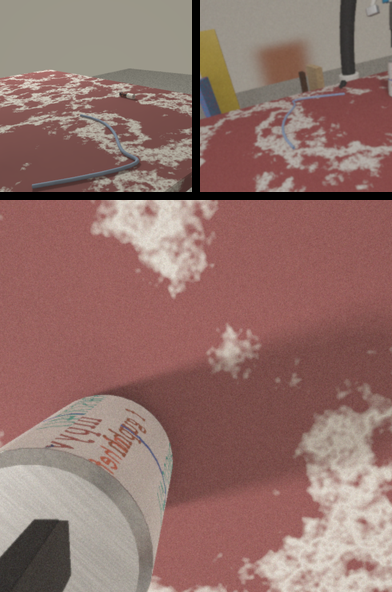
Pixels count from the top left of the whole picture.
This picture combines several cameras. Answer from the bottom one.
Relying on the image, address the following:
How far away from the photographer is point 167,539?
25.6cm

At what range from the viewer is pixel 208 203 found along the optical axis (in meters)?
0.225

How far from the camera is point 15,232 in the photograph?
22.8 cm

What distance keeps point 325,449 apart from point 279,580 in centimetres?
8.3

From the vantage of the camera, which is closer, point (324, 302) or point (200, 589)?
point (324, 302)

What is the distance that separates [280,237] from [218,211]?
34 millimetres

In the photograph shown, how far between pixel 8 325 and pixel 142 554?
0.511 feet

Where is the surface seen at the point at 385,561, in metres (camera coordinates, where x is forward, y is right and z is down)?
(0.257, 0.110, 0.096)

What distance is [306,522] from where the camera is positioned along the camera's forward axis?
0.254 metres

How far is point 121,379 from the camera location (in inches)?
9.48

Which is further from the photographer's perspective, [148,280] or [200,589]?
[200,589]

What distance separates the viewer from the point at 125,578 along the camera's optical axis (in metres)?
0.140

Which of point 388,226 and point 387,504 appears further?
point 387,504

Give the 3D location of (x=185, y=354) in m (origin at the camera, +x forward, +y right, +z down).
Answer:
(0.238, -0.006, -0.023)

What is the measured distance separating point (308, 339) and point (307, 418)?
4.3 cm

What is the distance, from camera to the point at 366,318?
234 millimetres

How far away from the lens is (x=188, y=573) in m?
0.260
